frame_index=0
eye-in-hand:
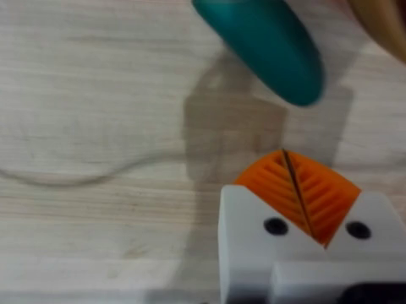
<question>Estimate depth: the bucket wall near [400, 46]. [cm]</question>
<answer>about 7.3 cm</answer>
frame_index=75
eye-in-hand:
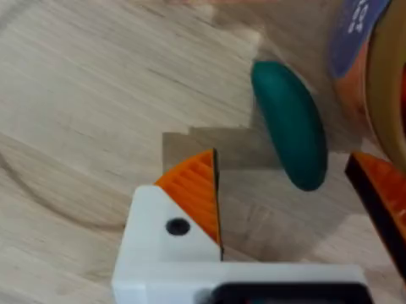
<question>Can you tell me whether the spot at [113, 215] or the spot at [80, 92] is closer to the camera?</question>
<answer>the spot at [80, 92]</answer>
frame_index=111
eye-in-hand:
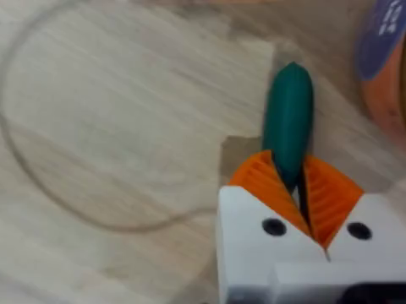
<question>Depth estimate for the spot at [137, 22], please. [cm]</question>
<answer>about 19.2 cm</answer>
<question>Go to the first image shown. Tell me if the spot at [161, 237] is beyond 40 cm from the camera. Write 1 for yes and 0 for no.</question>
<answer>0</answer>
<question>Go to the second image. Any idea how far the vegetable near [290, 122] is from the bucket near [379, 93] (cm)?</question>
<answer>about 6.6 cm</answer>
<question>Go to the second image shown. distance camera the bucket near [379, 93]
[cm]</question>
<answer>about 11.4 cm</answer>
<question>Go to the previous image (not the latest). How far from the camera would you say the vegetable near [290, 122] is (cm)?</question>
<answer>about 17.8 cm</answer>
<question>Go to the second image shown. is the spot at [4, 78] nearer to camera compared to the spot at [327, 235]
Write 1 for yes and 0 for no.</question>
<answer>1</answer>
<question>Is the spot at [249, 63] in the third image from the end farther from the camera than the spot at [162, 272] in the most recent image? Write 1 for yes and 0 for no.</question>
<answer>0</answer>
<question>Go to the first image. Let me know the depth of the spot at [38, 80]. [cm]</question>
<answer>about 17.1 cm</answer>
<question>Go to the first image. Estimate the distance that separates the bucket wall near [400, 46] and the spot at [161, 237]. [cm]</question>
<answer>about 22.2 cm</answer>
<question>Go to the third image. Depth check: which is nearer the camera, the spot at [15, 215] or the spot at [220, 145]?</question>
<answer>the spot at [220, 145]</answer>
